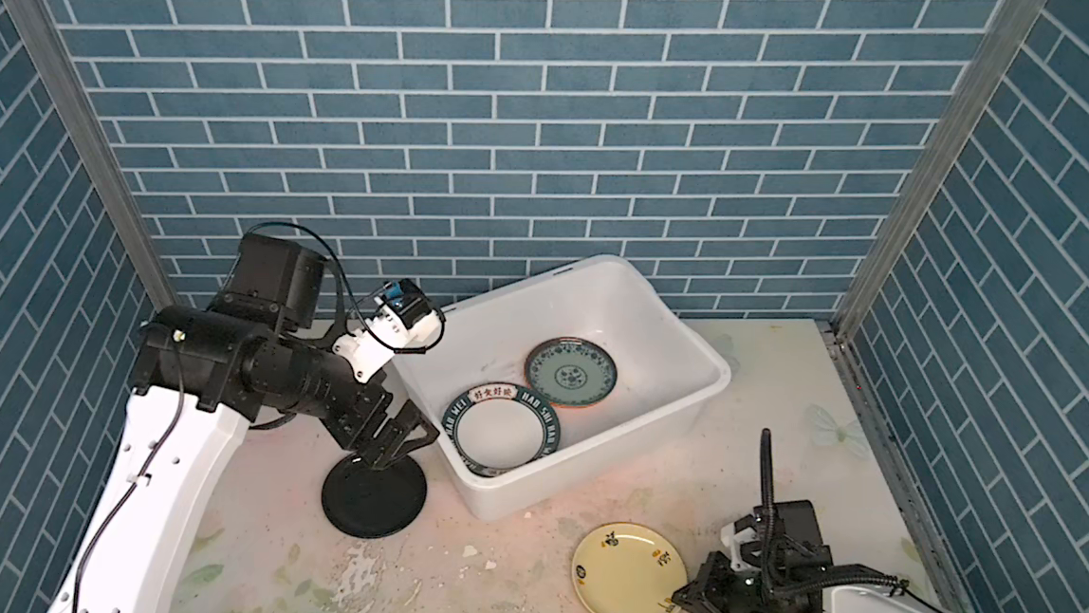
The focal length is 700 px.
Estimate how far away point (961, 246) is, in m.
0.987
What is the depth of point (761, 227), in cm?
111.8
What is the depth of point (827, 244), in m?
1.148
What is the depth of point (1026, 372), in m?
0.855
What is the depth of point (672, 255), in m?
1.162
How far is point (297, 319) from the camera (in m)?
0.546
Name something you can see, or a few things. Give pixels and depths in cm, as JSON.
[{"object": "green rim plate", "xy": [497, 430], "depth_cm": 106.8}]
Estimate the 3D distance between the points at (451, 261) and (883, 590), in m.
0.798
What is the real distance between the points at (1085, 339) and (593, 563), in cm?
61.9
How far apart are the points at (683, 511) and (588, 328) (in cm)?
36.2
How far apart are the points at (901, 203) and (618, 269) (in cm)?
44.2
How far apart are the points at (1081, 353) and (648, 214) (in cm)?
56.9
